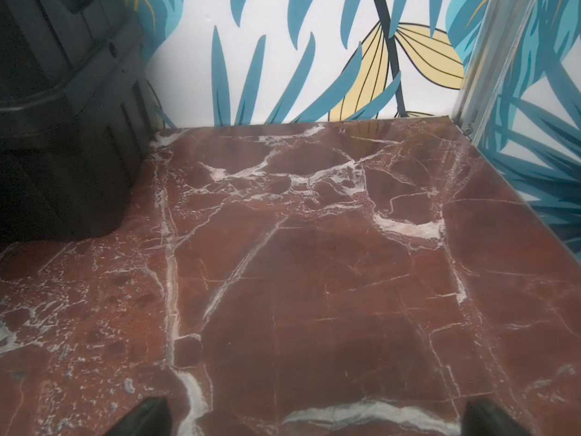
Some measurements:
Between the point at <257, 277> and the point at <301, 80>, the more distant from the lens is the point at <301, 80>.
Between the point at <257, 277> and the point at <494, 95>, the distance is 40.3 centimeters.
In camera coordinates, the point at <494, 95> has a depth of 41.5 centimeters.
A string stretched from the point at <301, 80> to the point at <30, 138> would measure 30.5 centimeters.
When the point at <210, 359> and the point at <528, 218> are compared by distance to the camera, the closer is the point at <210, 359>.
